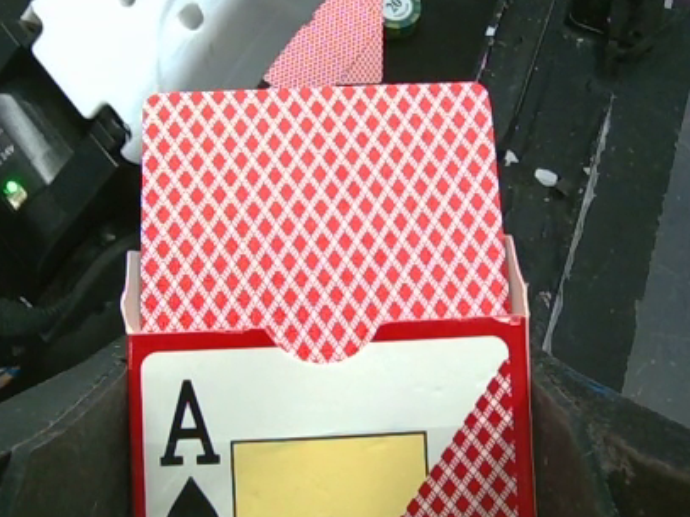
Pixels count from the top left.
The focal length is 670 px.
1. Between pixel (83, 385) and the red card box at (319, 265), how far is it, in cm?
4.1 cm
2. If you measured from the camera, how much farther would pixel (597, 51) be than the red card box at (319, 265), in cm?
39.8 cm
3. how far apart pixel (504, 277) and pixel (100, 382)
Answer in cm.
6.7 cm
4. What's the depth of pixel (83, 385) in this frame, in cm?
9.9 cm
5. Depth of pixel (100, 382) from the viewer, in cm?
10.1 cm
6. How much farther from the camera is pixel (421, 16) than pixel (504, 277), in cm?
38.9 cm
